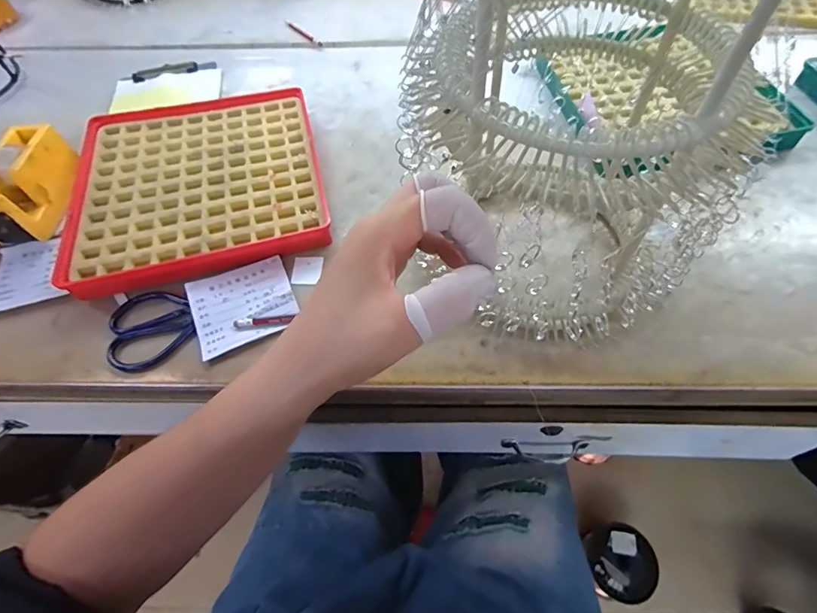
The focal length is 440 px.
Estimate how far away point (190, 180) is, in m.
0.511
